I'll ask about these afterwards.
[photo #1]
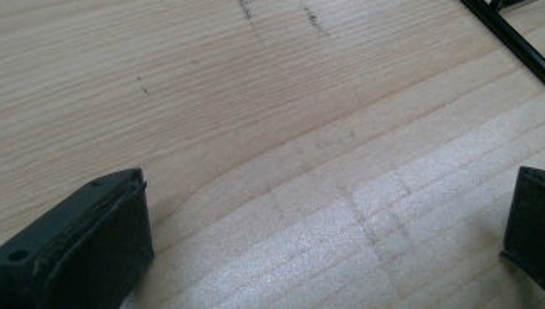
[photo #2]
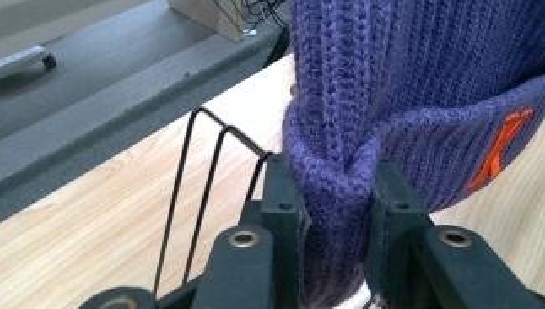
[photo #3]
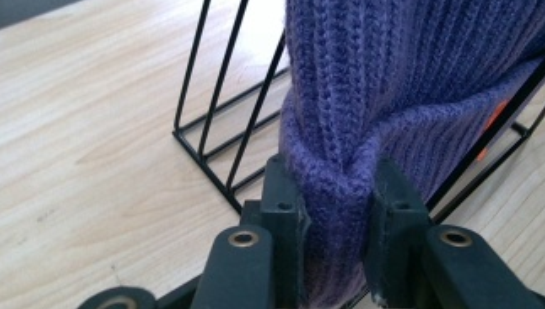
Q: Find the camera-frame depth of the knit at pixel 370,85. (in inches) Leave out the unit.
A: 3.2
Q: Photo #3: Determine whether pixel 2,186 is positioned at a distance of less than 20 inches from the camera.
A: Yes
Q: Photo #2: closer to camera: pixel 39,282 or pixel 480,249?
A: pixel 480,249
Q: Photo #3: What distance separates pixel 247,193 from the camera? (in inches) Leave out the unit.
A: 9.0
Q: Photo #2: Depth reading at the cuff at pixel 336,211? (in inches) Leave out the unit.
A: 3.2
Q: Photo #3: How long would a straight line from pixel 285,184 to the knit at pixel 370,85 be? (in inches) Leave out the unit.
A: 1.2
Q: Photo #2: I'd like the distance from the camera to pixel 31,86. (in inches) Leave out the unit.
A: 61.9
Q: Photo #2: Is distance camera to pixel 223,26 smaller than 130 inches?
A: Yes
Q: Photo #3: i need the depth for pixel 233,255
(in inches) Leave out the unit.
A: 2.6
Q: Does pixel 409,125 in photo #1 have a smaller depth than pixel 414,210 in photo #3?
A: No
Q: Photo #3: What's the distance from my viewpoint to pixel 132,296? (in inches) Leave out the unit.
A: 2.4
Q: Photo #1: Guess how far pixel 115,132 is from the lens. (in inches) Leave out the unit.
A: 4.6
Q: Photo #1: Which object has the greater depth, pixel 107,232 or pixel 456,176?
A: pixel 456,176
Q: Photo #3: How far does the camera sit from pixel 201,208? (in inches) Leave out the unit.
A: 8.8
